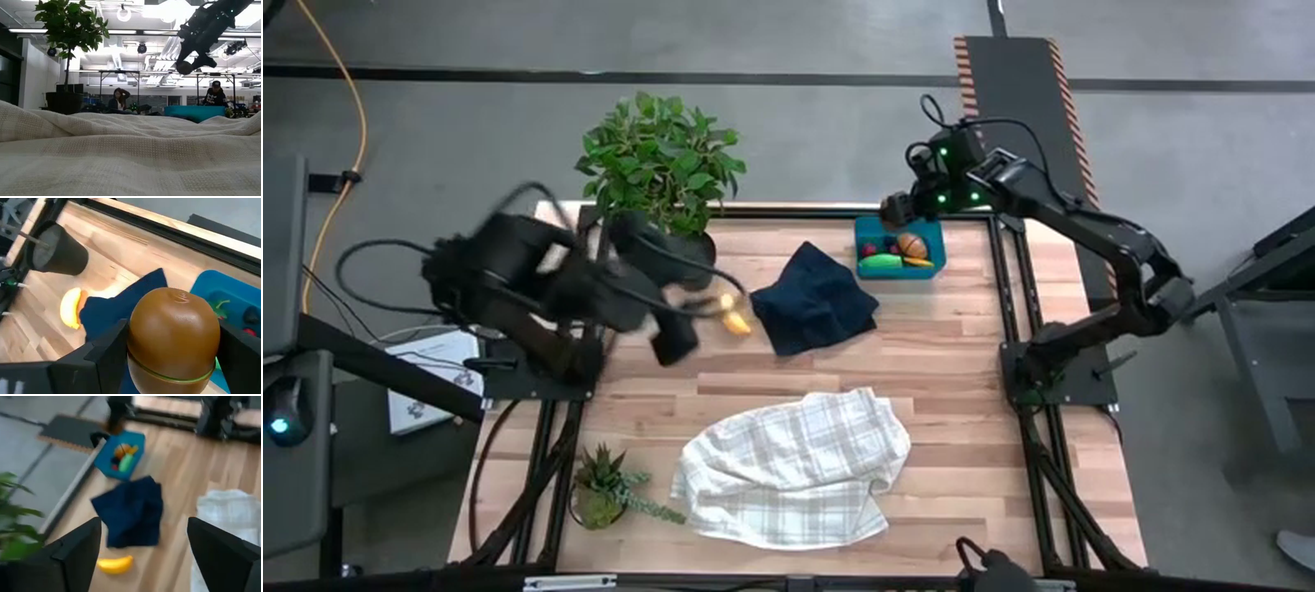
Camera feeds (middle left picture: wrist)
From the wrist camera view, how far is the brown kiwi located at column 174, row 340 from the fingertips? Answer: approx. 1.2 in
